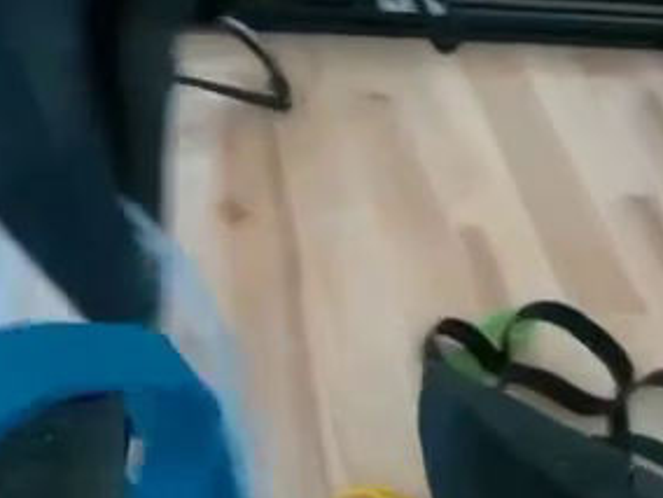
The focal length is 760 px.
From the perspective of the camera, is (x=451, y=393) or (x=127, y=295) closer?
(x=451, y=393)

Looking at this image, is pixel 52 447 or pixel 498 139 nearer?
pixel 52 447

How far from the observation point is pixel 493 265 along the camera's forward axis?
0.41 metres

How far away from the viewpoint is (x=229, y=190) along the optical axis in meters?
0.40

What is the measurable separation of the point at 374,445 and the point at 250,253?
111mm

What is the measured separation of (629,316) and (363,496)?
17.9cm

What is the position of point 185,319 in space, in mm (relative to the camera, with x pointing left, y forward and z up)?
(67, 340, -32)

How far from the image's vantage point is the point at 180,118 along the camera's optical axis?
42.4cm

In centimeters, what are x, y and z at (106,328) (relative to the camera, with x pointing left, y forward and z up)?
(3.8, 12.3, -1.3)

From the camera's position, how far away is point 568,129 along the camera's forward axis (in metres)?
0.49

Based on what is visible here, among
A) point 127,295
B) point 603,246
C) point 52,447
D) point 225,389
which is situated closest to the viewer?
point 52,447

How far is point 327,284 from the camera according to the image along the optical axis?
14.66 inches

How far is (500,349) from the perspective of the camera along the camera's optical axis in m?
0.35

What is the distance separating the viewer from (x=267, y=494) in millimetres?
296

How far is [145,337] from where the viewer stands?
0.415ft

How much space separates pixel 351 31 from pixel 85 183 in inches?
15.94

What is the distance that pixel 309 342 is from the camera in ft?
1.14

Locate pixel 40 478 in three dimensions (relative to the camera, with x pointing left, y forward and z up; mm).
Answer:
(27, 67, -21)

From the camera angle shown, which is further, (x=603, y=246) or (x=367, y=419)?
(x=603, y=246)

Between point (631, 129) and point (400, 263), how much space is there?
0.20 meters

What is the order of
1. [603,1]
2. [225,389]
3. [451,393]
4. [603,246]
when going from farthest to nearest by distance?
[603,1] > [603,246] > [225,389] > [451,393]

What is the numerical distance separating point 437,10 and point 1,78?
1.374ft

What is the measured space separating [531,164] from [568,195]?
0.03 meters
